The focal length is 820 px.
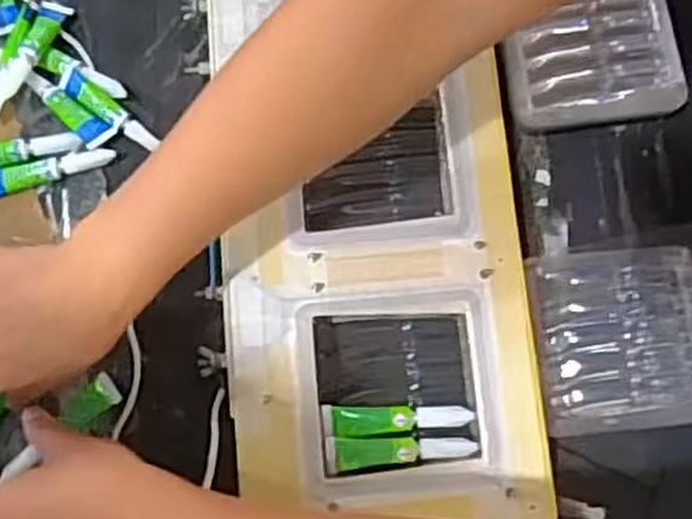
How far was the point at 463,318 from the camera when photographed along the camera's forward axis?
462 mm

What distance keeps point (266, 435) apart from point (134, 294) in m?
0.113

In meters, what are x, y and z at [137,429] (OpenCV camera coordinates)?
(-0.123, 0.099, 0.483)

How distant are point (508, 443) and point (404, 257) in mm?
117

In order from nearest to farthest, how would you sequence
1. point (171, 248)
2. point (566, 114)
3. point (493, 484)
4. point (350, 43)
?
point (350, 43), point (171, 248), point (493, 484), point (566, 114)

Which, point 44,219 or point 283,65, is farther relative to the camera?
point 44,219

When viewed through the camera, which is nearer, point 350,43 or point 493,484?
point 350,43

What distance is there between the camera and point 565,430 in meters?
0.472

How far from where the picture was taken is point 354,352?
46.0cm

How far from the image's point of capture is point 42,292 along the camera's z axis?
15.50 inches

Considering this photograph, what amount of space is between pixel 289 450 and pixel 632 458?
7.82 inches

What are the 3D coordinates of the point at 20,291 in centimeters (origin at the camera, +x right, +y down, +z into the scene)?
(-15.9, 1.5, 39.7)

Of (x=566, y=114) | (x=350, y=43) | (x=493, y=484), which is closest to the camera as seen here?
(x=350, y=43)

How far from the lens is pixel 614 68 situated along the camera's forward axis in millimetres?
505

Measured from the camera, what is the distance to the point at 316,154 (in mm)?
369

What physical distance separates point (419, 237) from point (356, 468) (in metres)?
0.132

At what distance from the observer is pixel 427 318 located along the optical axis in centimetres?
46.2

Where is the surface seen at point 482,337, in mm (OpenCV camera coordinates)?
(77, 43, 461)

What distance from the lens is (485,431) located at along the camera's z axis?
0.452 metres

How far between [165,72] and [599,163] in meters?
0.283

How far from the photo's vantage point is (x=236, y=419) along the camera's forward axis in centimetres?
44.6

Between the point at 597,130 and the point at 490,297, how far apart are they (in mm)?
139
